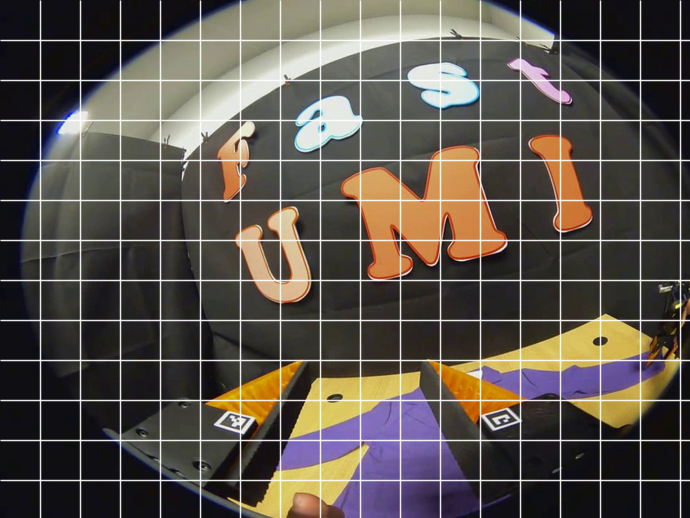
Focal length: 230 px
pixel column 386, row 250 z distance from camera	61.7 cm
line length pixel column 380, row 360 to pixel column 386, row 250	44.5 cm
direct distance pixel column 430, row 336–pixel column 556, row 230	52.8 cm
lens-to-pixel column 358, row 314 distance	70.8 cm
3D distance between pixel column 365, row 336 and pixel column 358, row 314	10.1 cm
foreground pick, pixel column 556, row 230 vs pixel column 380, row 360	pixel column 556, row 230
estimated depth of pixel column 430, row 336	65.0 cm
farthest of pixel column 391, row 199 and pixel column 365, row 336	pixel column 365, row 336
